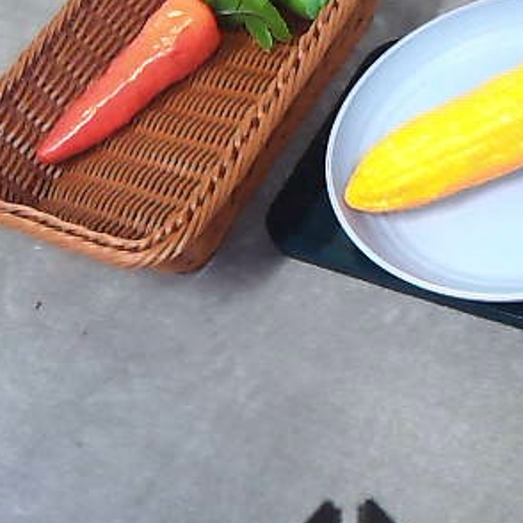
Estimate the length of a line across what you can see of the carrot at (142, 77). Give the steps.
True span ≈ 12.2 cm
Endpoints: (73, 155), (207, 5)
Span in the image = √((207 - 73)² + (155 - 5)²) = 201 px
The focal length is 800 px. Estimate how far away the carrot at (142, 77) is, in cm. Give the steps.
Depth = focal length × true span / span in the image = 800 × 12.2 / 201 = 48.6 cm
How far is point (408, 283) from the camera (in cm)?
40.2
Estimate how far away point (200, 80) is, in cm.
50.6
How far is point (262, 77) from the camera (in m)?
0.492
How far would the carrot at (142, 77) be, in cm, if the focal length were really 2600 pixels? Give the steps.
Depth = focal length × true span / span in the image = 2600 × 12.2 / 201 = 157.8 cm
